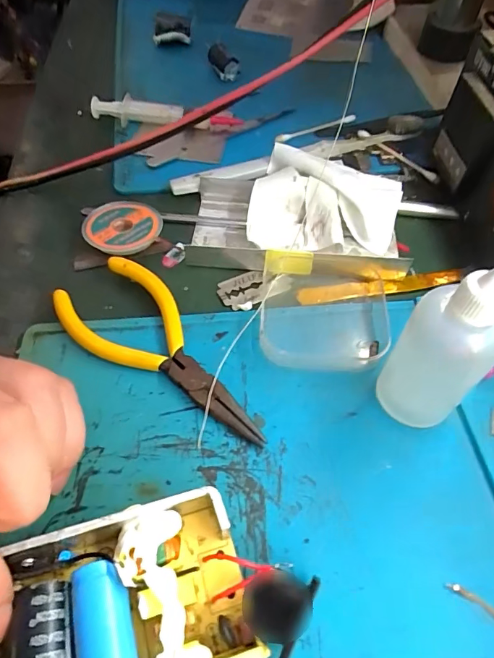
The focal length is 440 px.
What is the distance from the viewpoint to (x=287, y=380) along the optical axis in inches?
8.46

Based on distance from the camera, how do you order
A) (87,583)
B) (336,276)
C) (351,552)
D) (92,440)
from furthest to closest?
1. (336,276)
2. (92,440)
3. (351,552)
4. (87,583)

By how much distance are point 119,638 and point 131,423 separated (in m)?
0.085

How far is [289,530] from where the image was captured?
0.576 feet

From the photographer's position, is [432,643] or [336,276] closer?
[432,643]

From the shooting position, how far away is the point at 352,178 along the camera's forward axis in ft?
0.930

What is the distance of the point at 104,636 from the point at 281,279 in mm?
180

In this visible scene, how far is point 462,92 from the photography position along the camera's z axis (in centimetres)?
25.5

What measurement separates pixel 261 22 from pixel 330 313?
1.160 feet

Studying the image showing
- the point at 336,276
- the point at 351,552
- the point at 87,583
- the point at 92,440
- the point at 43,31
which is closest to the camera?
the point at 87,583

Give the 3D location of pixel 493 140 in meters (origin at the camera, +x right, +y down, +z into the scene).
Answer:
(0.125, -0.095, 0.230)

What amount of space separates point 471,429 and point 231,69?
13.05 inches

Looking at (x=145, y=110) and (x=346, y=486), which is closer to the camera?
(x=346, y=486)

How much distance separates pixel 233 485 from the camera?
186 millimetres

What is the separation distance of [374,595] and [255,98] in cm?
33.8

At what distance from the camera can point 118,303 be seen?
24.2cm

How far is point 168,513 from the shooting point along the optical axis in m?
0.157

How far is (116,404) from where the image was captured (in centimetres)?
20.6

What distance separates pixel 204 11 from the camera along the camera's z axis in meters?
0.487

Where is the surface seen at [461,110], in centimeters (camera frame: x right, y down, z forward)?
(12.1, -12.3, 25.7)

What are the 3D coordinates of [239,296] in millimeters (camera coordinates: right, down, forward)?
(-4, -18, 247)

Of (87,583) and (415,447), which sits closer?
(87,583)
